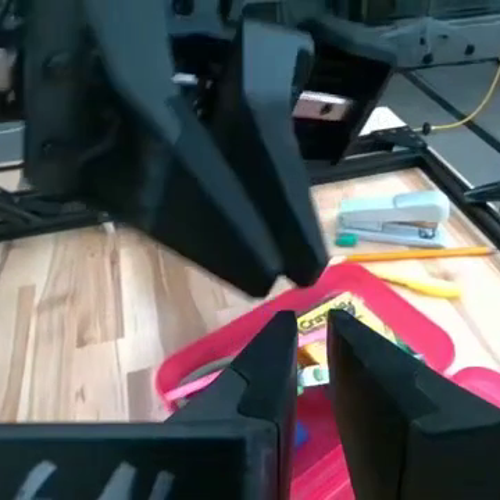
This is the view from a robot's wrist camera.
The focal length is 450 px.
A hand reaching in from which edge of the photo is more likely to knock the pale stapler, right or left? right
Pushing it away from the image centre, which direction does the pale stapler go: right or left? right
